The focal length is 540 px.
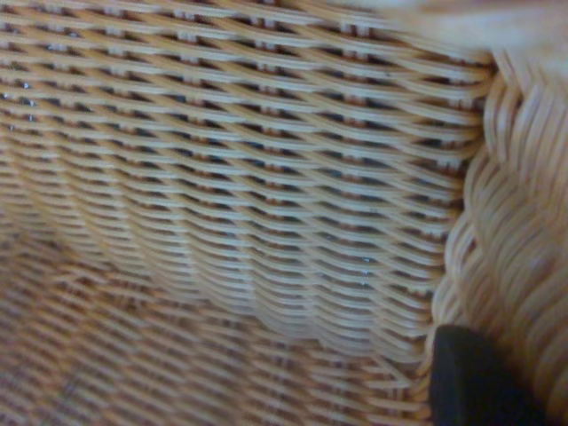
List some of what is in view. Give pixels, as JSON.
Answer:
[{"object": "tan weave", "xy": [249, 195]}]

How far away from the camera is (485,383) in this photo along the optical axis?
3.80 inches

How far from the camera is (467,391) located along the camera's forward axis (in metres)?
0.094
